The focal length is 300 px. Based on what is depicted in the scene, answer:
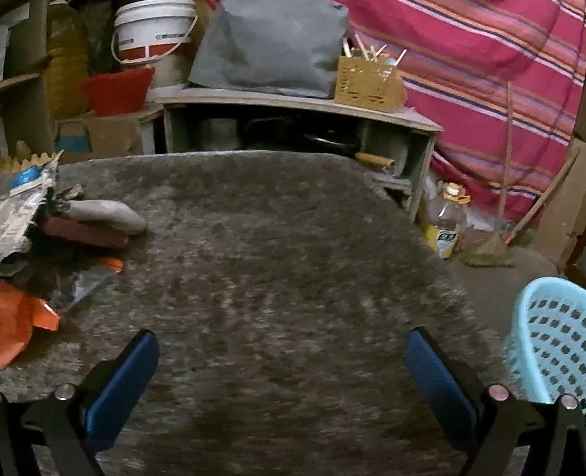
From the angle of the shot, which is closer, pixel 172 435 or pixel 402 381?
pixel 172 435

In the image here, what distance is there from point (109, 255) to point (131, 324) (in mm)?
84

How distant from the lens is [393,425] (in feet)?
0.446

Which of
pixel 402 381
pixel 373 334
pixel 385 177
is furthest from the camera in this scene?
pixel 385 177

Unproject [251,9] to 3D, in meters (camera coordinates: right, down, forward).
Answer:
(-0.109, -0.648, 0.656)

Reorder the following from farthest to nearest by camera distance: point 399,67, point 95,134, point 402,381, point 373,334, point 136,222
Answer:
1. point 399,67
2. point 95,134
3. point 136,222
4. point 373,334
5. point 402,381

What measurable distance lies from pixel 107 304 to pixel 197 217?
137mm

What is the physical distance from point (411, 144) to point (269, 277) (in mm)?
708

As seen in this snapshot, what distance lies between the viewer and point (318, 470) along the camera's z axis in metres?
0.115

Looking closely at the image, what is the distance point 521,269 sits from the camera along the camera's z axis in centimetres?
114.7

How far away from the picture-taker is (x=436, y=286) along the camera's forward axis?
0.233 metres

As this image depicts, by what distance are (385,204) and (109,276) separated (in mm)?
310

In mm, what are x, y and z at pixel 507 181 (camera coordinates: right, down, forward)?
(1030, -270, 1138)

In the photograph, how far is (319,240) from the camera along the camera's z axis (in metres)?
0.279

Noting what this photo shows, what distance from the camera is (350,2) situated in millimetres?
810

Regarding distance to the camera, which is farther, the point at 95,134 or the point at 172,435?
the point at 95,134

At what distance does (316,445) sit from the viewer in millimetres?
127

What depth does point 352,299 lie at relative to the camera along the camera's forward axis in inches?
8.63

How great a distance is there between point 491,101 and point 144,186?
131.6 centimetres

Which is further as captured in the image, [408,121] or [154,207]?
[408,121]

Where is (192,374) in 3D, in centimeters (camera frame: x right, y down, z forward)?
(-5.9, 8.1, 15.6)

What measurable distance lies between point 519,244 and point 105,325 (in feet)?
5.832

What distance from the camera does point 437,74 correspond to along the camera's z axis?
935 millimetres
